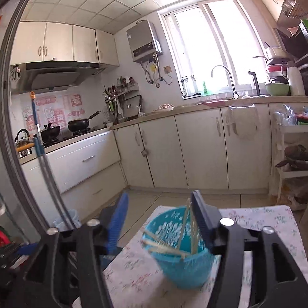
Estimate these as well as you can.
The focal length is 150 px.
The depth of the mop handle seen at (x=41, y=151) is 491mm.
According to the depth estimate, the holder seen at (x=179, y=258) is 159mm from the camera.
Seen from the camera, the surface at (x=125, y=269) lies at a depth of 286mm.
